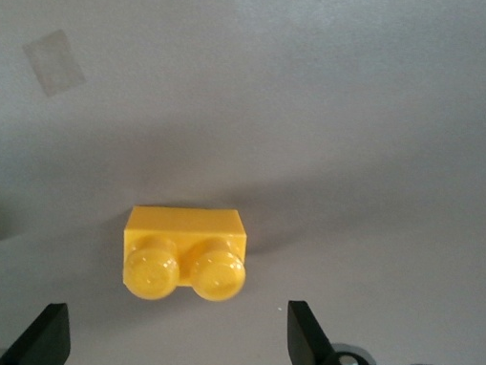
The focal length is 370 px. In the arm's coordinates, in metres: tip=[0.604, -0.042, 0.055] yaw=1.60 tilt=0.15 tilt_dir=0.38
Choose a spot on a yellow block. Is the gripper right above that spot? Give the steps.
Yellow block: pixel (176, 246)
Where the gripper would land: (180, 278)
Error right in the image ~ -0.002 m
Error up in the image ~ 0.017 m
Image right, in the arm's axes = (cos(yaw), sin(yaw)) = (cos(1.60), sin(1.60)) = (-0.029, 1.000)
Image up, in the arm's axes = (-sin(yaw), cos(yaw)) = (-1.000, -0.029)
Move = error right * image right + error up * image up = -0.002 * (-0.029, 1.000) + 0.017 * (-1.000, -0.029) = (-0.017, -0.002) m
Goal = tip + move = (0.604, -0.042) + (-0.017, -0.002) = (0.587, -0.044) m
Distance to move = sqrt((-0.017)**2 + (-0.002)**2) = 0.017 m
Lined up (within 0.02 m)? 0.017 < 0.02, so yes
